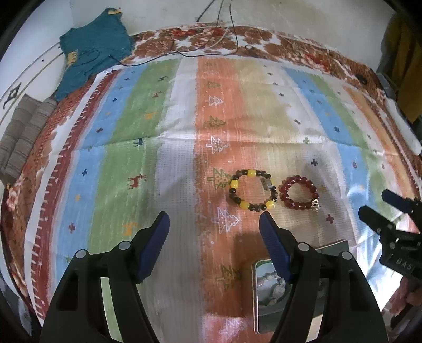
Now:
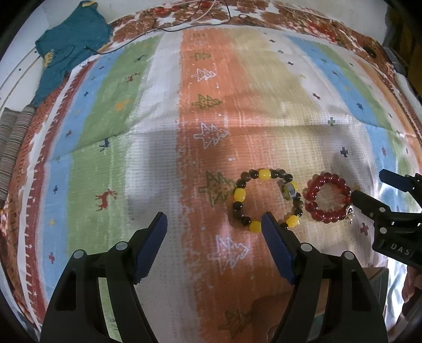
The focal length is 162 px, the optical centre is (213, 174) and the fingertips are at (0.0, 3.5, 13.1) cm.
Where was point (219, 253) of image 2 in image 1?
[218, 219]
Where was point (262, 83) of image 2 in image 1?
[256, 110]
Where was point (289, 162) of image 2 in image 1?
[269, 167]
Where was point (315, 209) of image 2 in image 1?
[286, 198]
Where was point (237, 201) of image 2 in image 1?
[232, 188]
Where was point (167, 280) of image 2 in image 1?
[181, 234]
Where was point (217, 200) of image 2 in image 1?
[219, 186]
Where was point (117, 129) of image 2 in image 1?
[148, 132]
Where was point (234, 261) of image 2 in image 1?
[228, 227]
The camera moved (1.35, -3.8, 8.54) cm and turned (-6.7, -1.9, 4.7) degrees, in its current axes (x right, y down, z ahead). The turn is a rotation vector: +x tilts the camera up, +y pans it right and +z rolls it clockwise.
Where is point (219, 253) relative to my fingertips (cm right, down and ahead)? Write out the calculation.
Match in image 1: (218, 219)
Lens distortion: too large to triangulate
Estimated depth ≈ 14.0 cm
Right of the camera ≈ 0.5 cm
Down from the camera ≈ 7.5 cm
Offset = (right, down, depth) − fingertips = (0.5, 7.5, 14.0) − (0.0, 3.5, 13.1) = (0.5, 4.0, 0.9) cm
If I closed now, would that point be between the fingertips? no
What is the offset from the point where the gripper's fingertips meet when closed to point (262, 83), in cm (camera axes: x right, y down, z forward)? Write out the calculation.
Match in image 1: (256, 110)
Lens distortion: too large to triangulate
Estimated depth ≈ 22.7 cm
Right of the camera ≈ 8.0 cm
Down from the camera ≈ -14.8 cm
Offset = (right, down, depth) − fingertips = (8.0, -14.8, 22.7) − (0.0, 3.5, 13.1) = (8.0, -18.3, 9.6) cm
If I closed now, would that point be between the fingertips? no
